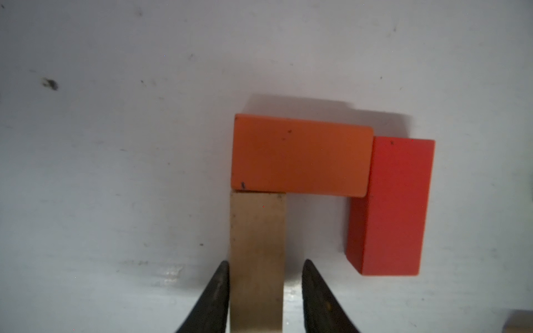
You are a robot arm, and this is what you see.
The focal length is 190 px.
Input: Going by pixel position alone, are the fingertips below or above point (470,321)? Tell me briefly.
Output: In the frame, the fingertips are above point (470,321).
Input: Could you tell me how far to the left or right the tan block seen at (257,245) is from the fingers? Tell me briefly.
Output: That's 4 mm to the left.
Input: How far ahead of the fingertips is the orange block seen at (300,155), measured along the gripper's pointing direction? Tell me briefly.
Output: Something like 9 mm.
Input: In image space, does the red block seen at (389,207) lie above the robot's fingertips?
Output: Yes.
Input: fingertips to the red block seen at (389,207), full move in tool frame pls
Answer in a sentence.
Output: The red block seen at (389,207) is 55 mm to the right, 34 mm up and 4 mm forward.
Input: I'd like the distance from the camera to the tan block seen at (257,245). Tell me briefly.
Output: Approximately 82 mm.
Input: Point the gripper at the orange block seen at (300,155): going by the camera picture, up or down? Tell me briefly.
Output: Nudge it up.
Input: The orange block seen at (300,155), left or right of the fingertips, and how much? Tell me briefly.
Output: Should be 15 mm to the right.
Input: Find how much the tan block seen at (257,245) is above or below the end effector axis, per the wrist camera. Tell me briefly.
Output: Moving 21 mm up aligns it.
